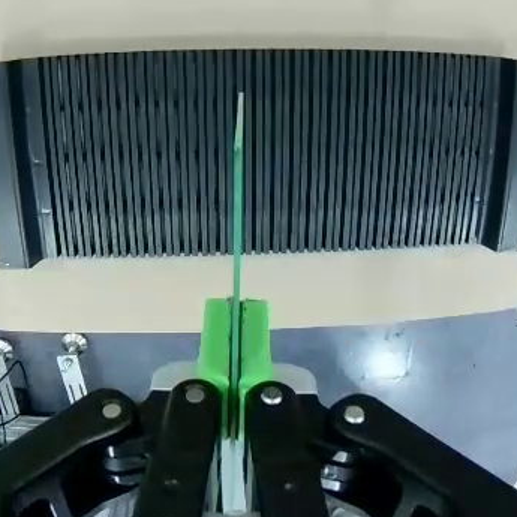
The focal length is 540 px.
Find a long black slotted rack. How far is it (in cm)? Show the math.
Location: (122, 158)
Edge pixels: (257, 50), (265, 253)
Span in pixels = sqrt((265 - 257)**2 + (253 - 50)**2) = 203 px
Actual span ~ 17.7 cm
Distance from the camera = focal length * actual span / span in pixels = 540 * 17.7 / 203 = 47.1 cm
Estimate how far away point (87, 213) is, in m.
0.457
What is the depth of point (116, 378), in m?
1.562
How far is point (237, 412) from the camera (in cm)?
11.2
